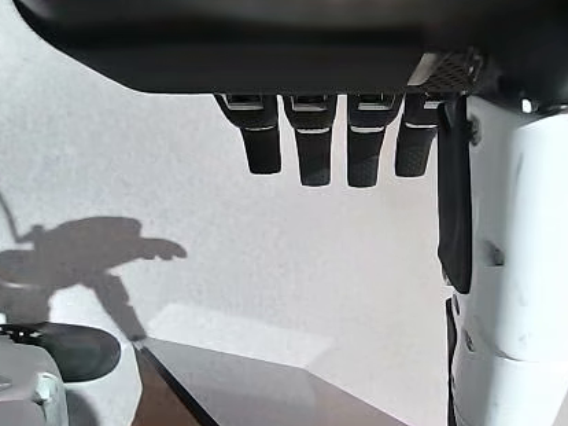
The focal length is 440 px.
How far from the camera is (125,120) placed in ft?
2.156

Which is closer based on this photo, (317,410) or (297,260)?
(317,410)

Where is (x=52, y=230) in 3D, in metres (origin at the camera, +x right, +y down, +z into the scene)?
(-0.281, 0.021, 0.587)

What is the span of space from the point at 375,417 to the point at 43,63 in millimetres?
603

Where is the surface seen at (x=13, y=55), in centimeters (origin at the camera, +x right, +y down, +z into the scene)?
(-34.1, -20.0, 61.3)

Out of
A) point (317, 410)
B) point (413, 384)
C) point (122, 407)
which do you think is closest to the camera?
point (317, 410)

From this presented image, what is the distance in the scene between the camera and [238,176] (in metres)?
0.731

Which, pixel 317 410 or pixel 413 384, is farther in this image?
pixel 413 384

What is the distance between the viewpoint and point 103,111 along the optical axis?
64.6cm

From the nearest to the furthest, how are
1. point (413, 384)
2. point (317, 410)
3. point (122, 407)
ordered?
point (317, 410) → point (122, 407) → point (413, 384)

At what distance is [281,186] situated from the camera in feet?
2.529

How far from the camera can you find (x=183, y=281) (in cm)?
65.3

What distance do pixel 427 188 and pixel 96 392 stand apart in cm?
72.6

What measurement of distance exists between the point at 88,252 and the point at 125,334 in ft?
0.379

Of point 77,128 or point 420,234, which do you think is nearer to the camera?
point 77,128

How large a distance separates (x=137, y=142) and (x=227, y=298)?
0.851ft

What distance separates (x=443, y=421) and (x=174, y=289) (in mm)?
591

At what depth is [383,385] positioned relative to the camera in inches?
31.07

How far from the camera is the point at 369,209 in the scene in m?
0.862

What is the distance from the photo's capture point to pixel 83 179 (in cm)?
61.5

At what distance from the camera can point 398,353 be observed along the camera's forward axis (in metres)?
0.821

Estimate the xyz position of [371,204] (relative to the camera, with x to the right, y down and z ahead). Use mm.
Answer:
(173, -17, 868)

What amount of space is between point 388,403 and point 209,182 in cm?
50.3
